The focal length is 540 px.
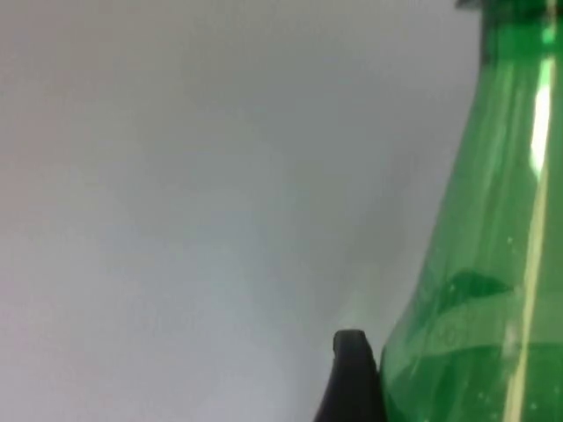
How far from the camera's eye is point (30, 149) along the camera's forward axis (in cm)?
17.8

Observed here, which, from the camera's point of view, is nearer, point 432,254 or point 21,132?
point 21,132

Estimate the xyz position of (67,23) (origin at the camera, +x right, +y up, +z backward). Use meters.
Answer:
(-0.068, 0.062, -0.171)

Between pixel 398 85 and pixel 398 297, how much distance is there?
0.078 m

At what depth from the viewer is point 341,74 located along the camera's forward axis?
0.607 feet

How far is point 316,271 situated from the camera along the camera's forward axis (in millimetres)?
198

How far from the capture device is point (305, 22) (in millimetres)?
180

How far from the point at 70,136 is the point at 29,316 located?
0.210 feet

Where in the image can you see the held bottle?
[475,290]

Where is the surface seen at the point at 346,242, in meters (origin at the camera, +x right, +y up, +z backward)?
(0.022, -0.008, -0.197)

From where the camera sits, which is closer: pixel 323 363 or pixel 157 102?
pixel 157 102

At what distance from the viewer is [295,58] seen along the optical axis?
18.2 centimetres

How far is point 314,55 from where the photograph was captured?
0.183m

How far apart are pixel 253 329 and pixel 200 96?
8.5 cm

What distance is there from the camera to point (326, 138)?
0.620ft

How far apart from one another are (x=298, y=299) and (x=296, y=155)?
0.053 m

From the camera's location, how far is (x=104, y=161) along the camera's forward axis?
18.1cm
